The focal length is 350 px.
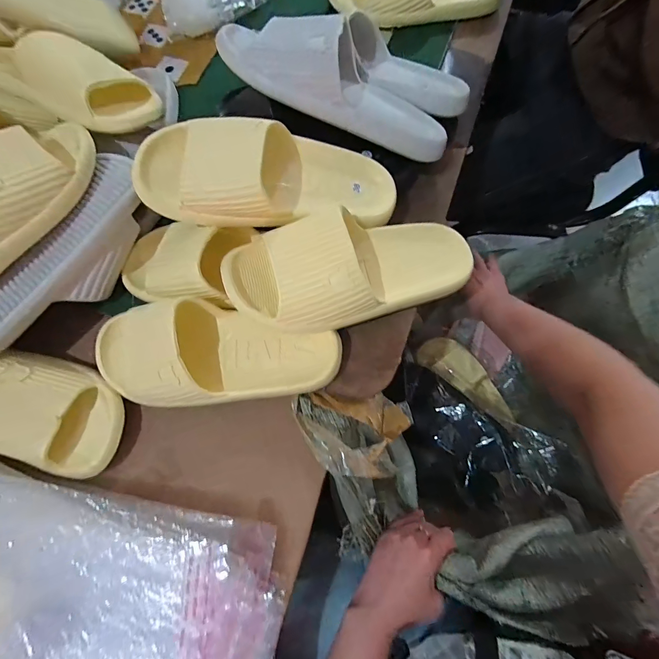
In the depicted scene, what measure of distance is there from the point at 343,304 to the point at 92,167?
0.954 feet

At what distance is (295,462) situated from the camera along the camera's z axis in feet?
1.13

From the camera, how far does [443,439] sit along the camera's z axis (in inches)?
22.13

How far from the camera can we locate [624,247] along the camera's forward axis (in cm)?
51.6

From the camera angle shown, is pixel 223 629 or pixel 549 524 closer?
pixel 223 629

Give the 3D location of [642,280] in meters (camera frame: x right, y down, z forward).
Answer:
(0.431, -0.067, 0.475)

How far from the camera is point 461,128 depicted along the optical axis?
0.48 meters

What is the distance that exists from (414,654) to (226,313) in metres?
0.42

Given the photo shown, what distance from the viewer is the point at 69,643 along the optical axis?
0.27 m

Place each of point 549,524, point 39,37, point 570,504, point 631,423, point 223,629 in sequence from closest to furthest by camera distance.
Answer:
point 223,629
point 631,423
point 39,37
point 549,524
point 570,504

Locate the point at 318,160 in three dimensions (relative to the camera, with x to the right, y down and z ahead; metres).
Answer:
(-0.011, -0.180, 0.367)

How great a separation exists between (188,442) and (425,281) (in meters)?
0.30

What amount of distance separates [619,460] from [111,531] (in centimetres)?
44.8

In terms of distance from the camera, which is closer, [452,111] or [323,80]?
[323,80]

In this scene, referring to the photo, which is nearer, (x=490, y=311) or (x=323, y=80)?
(x=323, y=80)

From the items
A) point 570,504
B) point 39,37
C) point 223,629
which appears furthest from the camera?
point 570,504

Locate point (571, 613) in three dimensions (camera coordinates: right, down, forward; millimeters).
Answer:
(270, 317, 386)

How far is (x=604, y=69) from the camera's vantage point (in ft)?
1.75

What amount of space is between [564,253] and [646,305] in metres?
0.18

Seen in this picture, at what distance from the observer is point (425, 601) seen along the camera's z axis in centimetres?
36.6

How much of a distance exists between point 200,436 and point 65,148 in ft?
1.02

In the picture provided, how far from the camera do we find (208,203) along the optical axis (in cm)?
31.3

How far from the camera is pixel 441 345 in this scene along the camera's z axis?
72.1 cm
